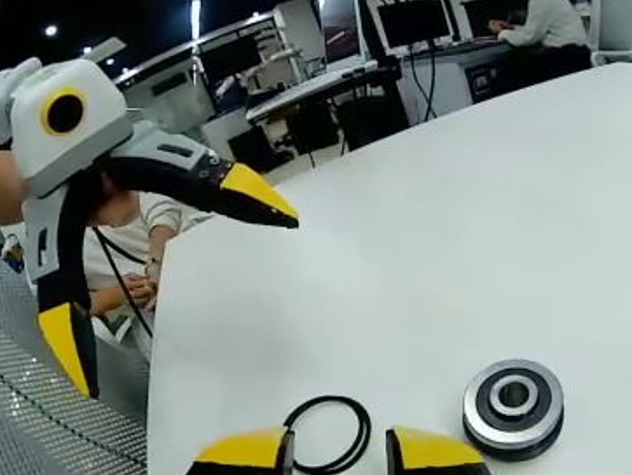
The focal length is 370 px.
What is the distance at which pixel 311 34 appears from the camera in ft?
15.94

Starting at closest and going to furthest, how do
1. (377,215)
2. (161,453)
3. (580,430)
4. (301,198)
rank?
(580,430) < (161,453) < (377,215) < (301,198)

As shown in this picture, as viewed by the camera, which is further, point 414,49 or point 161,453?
point 414,49

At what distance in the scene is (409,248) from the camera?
277 mm

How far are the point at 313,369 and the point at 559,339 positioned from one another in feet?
0.45

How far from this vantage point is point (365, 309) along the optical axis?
23.3cm

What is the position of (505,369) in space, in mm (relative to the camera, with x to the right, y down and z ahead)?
(79, 54, 132)

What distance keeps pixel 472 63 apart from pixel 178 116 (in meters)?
4.03

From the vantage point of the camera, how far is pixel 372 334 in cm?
21.1

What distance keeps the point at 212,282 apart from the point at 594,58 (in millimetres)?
2009

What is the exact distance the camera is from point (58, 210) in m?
0.18

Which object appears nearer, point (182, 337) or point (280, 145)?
point (182, 337)

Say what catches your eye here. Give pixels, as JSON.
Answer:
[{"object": "loose black rubber ring", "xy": [327, 432]}]

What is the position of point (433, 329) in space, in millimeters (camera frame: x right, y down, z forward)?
(66, 51, 195)

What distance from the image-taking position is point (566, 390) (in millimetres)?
127

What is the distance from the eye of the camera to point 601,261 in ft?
0.60

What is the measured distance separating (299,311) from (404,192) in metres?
0.18

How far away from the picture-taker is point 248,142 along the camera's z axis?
3642 millimetres
